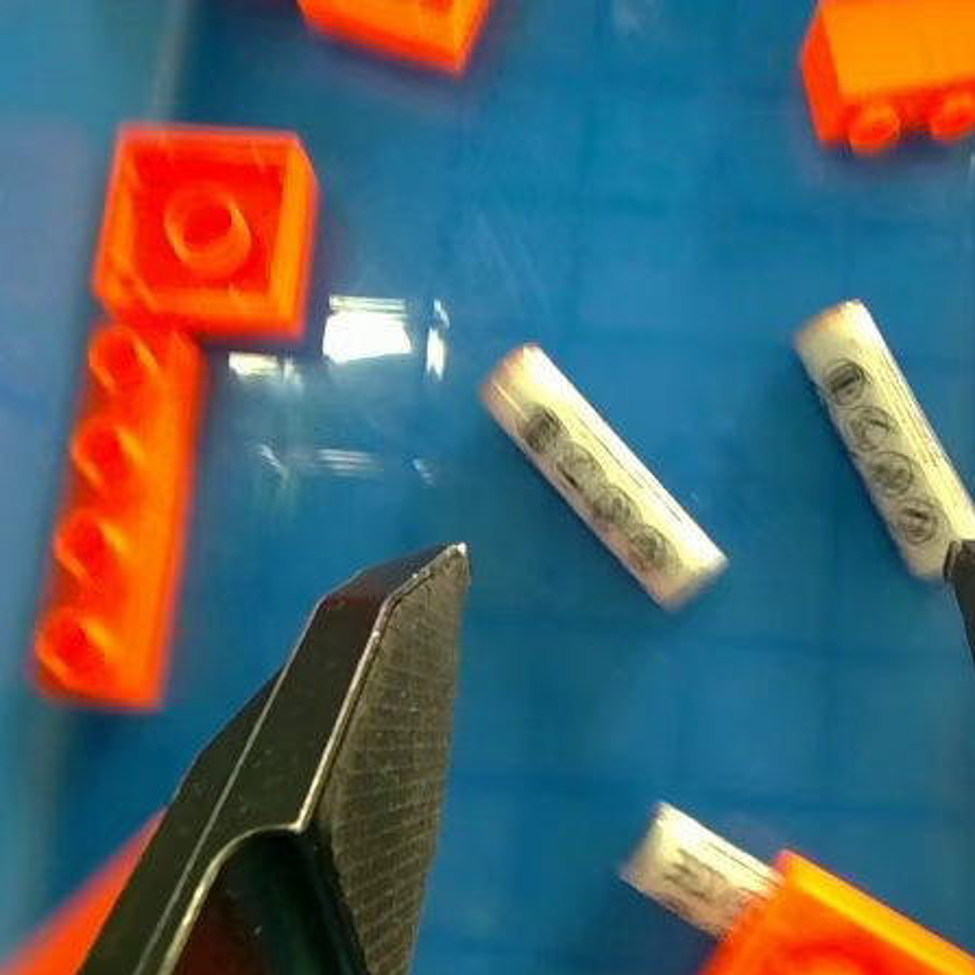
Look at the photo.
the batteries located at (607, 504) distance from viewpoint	14.4 centimeters
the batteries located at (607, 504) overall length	5.1 centimeters
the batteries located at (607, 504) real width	1.4 centimeters
